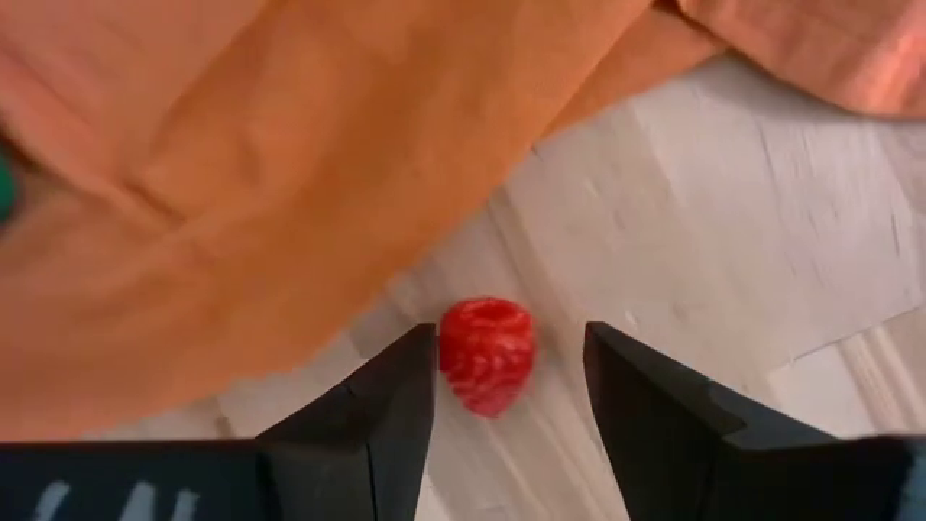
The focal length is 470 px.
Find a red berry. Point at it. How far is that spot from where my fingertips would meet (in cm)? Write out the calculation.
Where the fingertips would meet: at (518, 341), depth ~ 10.9 cm
Red berry: at (486, 342), depth ~ 10.0 cm
Forward = object depth - fingertip depth = 10.0 - 10.9 = -0.9 cm
Right of the fingertips ~ -0.8 cm
Down from the fingertips ~ -0.1 cm
Distance = sqrt(forward**2 + right**2 + down**2) = sqrt((-0.9)**2 + (-0.8)**2 + (-0.1)**2) = 1.2 cm
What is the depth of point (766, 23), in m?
0.096
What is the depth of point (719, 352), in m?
0.113
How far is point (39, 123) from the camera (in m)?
0.114
